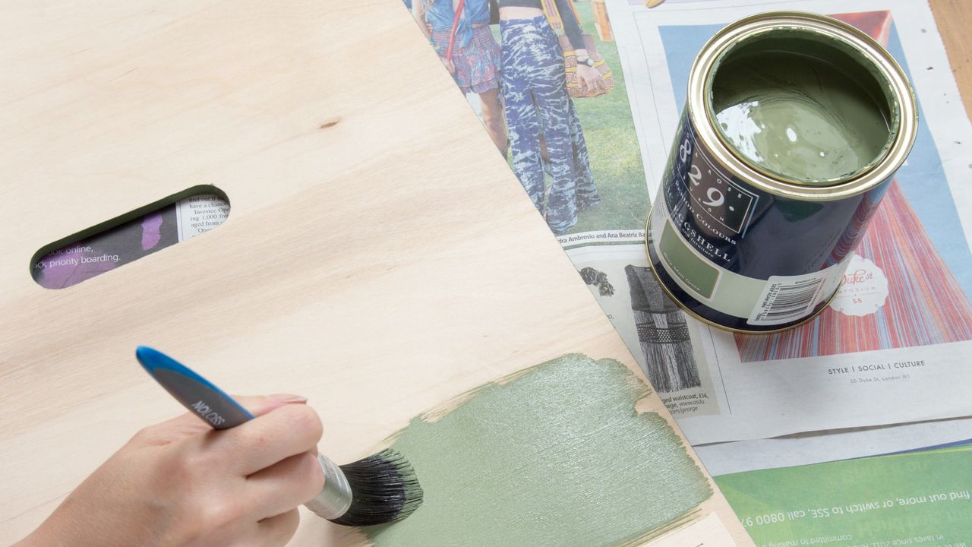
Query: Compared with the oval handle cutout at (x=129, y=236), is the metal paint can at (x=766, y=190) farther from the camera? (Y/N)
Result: N.
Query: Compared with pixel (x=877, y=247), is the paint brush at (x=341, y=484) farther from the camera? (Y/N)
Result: N.
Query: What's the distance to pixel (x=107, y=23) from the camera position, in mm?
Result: 607
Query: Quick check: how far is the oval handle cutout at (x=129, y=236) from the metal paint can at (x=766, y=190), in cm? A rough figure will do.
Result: 33
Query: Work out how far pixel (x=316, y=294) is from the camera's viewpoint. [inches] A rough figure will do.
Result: 21
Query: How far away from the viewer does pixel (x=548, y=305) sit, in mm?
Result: 533
